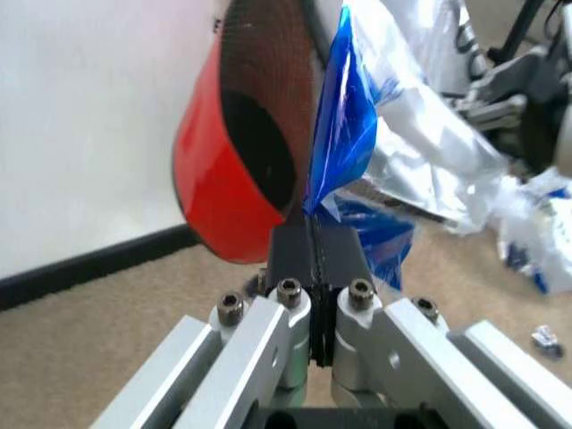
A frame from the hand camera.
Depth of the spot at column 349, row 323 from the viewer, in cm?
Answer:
8.5
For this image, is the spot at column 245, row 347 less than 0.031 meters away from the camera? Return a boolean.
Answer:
False
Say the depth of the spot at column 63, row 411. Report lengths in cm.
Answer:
40.0
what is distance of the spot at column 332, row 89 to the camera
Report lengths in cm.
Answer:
12.8
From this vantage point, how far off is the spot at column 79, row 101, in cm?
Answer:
37.7
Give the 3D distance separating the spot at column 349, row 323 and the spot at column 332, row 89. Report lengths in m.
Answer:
0.079
